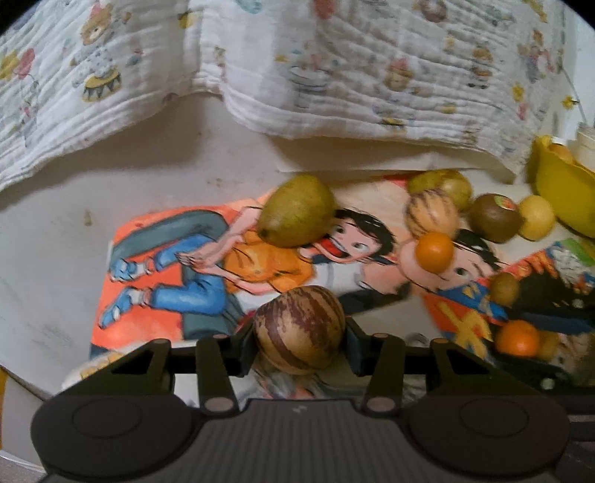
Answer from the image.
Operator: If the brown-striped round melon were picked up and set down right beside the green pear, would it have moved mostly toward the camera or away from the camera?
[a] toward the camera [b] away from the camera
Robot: b
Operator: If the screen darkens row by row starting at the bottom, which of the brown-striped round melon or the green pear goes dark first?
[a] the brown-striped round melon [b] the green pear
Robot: a
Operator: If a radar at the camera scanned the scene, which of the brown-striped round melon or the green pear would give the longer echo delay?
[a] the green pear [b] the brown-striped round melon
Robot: a
